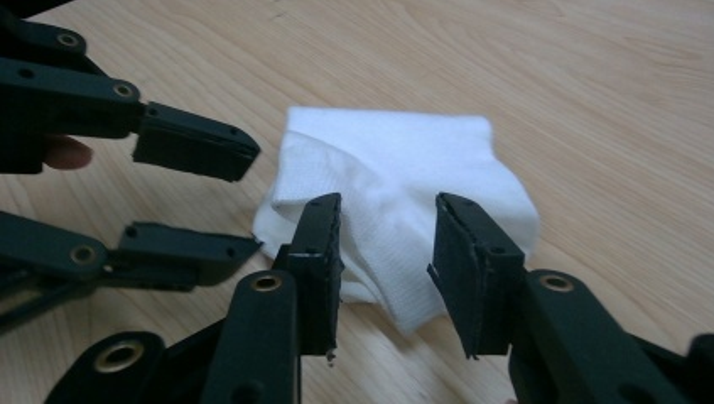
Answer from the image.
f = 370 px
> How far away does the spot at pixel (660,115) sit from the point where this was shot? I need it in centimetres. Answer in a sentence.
The estimated depth of the spot at pixel (660,115) from the camera is 16.7 cm.
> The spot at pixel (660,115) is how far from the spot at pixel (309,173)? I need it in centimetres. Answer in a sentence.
From the spot at pixel (309,173) to the spot at pixel (660,115) it is 16.8 cm.
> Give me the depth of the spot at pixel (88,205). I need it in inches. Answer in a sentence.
Seen from the camera, the spot at pixel (88,205) lies at a depth of 6.6 in.
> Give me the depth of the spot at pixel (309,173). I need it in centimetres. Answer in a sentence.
The z-distance from the camera to the spot at pixel (309,173) is 10.6 cm.
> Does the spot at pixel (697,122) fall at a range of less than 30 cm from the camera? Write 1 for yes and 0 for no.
1
